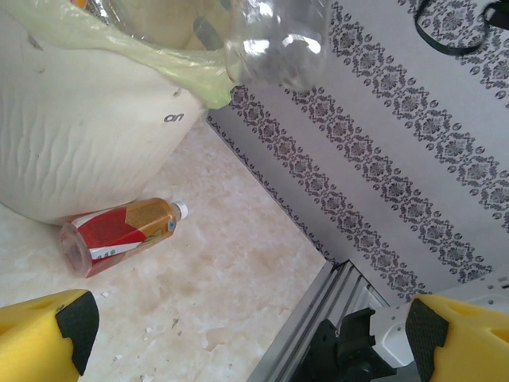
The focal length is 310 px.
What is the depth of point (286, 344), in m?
0.523
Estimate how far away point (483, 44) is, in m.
0.524
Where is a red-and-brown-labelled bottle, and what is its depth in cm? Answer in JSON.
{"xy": [99, 239], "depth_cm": 37.1}
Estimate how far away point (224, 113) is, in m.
0.839
